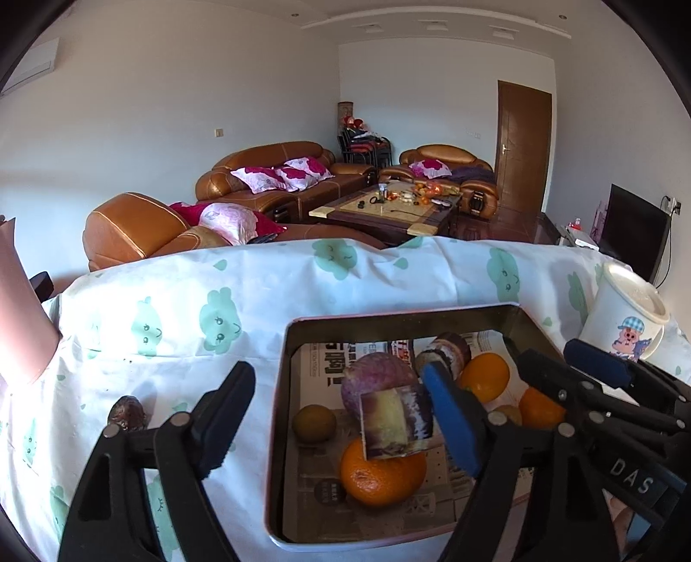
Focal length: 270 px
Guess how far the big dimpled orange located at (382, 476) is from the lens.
0.106 m
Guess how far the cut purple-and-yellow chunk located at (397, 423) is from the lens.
0.104 m
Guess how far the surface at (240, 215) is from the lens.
1.213 m
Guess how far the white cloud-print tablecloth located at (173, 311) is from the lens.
0.226 m
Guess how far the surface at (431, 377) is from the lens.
0.104 m
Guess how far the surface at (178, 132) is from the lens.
1.772 m
